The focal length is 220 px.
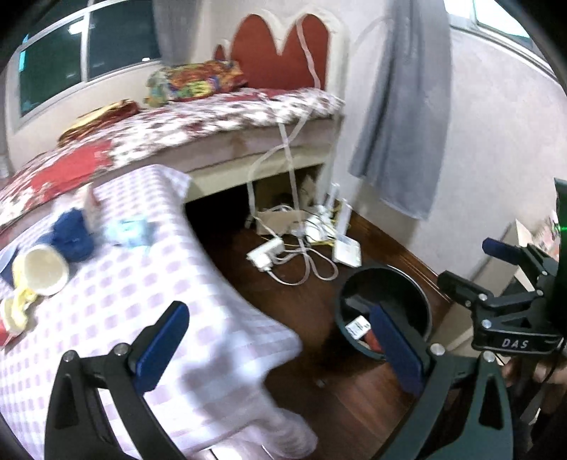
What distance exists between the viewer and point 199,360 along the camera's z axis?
0.466 feet

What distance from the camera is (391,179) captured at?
0.532 meters

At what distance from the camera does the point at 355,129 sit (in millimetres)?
746

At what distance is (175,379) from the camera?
0.127 meters

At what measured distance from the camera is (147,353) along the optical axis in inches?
2.50

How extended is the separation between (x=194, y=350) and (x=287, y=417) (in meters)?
0.109

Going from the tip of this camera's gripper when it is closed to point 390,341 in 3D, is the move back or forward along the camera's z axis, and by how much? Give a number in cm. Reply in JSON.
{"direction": "back", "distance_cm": 4.9}

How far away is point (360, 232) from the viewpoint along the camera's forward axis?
918mm

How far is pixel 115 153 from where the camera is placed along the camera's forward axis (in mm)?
394

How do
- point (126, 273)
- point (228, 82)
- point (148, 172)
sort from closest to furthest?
point (126, 273) < point (148, 172) < point (228, 82)

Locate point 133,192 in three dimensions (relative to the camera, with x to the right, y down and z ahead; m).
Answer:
(-0.270, -0.091, 0.335)

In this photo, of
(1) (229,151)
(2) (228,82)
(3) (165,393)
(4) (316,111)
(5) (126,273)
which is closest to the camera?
(3) (165,393)

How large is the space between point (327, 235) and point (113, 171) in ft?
2.579

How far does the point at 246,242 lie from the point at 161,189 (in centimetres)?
53.9

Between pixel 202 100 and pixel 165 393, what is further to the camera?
pixel 202 100

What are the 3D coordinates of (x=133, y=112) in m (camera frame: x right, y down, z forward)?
(-0.727, -0.649, 0.768)

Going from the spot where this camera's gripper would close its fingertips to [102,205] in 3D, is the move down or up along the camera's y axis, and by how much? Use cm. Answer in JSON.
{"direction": "up", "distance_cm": 10.3}

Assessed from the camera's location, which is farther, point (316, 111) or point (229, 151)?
point (316, 111)

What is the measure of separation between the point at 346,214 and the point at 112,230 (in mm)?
772

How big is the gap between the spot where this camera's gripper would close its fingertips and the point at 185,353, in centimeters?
9.2

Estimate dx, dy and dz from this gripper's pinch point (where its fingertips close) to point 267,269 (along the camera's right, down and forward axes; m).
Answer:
(-0.035, 0.062, 0.609)

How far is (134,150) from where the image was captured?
419 mm

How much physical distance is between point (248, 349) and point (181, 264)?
0.114 metres

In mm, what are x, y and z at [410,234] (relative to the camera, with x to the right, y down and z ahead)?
(516, -28, 728)

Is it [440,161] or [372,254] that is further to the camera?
[372,254]

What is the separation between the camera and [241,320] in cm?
19.9

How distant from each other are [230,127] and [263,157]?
0.169 metres
